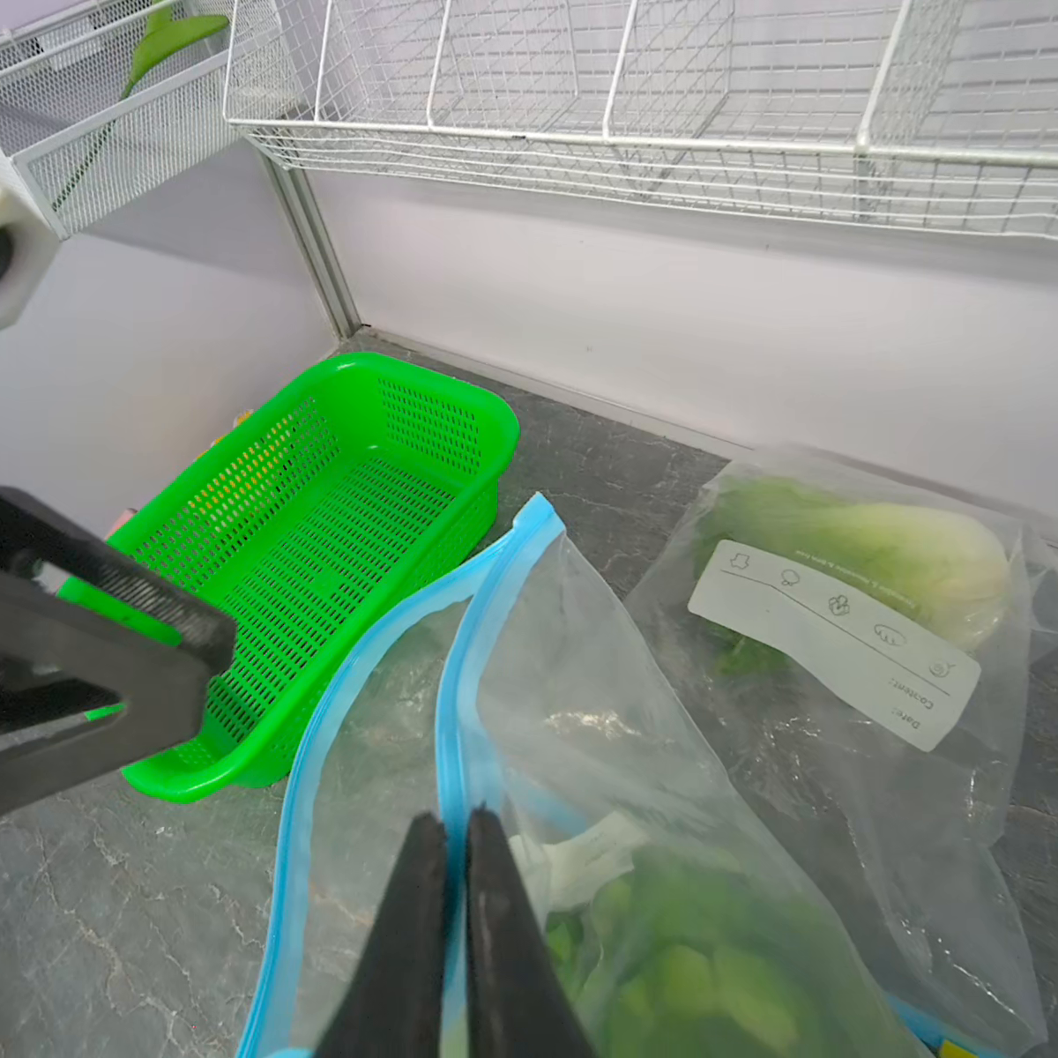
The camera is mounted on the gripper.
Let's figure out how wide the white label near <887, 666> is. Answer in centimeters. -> 5.2
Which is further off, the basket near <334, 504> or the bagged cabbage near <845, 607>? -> basket
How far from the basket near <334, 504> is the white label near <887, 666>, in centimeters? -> 47.2
